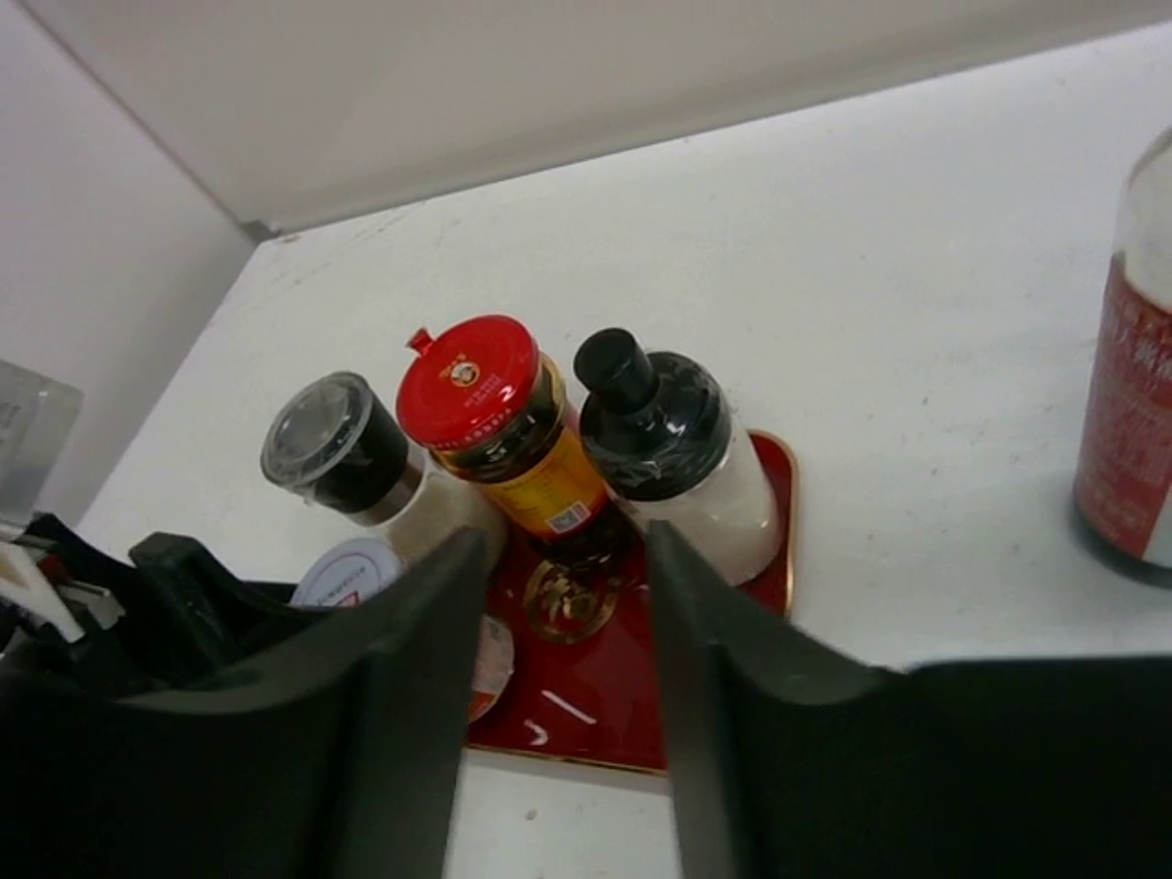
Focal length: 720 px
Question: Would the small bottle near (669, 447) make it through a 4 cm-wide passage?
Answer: No.

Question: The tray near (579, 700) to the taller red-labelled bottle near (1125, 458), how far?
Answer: Roughly 24.1 cm in a straight line.

